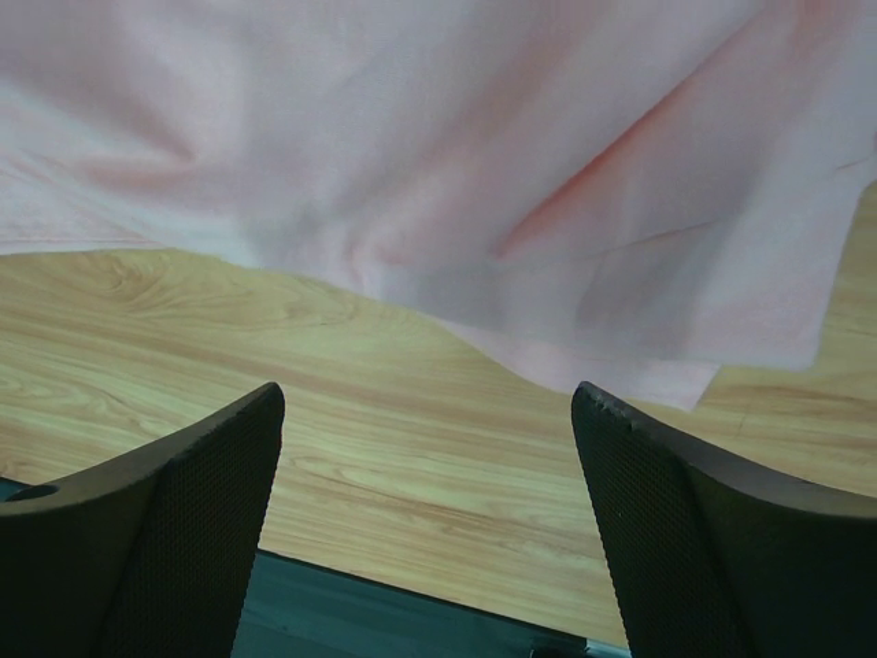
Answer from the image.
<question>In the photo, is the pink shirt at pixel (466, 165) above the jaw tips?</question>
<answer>Yes.</answer>
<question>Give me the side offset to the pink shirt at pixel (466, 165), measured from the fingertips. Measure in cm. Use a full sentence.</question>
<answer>The off-center distance of the pink shirt at pixel (466, 165) from the gripper centerline is 1.3 cm right.</answer>
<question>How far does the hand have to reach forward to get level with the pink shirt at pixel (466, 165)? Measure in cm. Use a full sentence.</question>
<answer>Along where the gripper points, the separation between its tips and the pink shirt at pixel (466, 165) is 8.0 cm.</answer>
